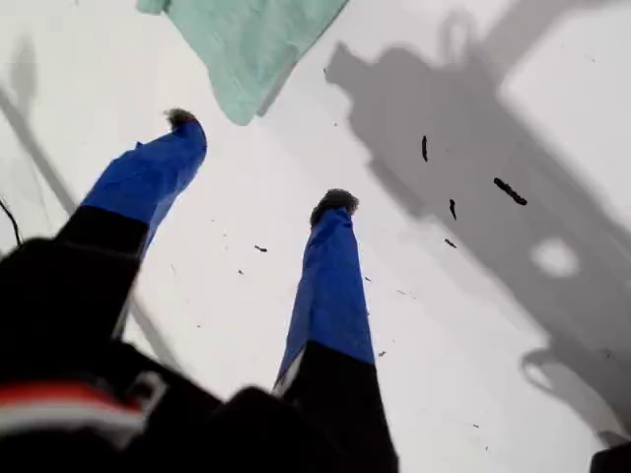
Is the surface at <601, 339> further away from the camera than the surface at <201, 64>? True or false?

false

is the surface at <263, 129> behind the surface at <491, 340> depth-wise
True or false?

true

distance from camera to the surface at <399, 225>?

In camera coordinates, the surface at <399, 225> has a depth of 228 millimeters.

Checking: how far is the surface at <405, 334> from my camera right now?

The estimated depth of the surface at <405, 334> from the camera is 249 millimeters.

